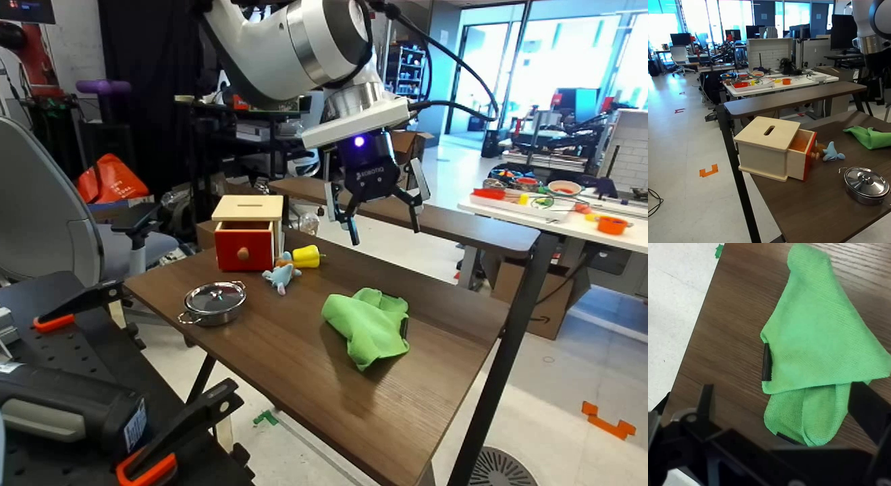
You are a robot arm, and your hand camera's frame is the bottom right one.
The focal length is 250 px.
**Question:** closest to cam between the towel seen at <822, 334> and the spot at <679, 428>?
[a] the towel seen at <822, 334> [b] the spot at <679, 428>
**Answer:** [b]

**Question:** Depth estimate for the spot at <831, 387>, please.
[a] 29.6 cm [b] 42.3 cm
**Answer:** [a]

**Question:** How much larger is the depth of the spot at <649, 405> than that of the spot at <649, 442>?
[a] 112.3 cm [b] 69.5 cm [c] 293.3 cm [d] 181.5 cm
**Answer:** [a]

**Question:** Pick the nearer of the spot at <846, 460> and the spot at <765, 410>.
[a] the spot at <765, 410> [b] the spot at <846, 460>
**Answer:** [b]

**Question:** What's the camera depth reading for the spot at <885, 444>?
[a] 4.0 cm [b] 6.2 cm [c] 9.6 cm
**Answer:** [c]

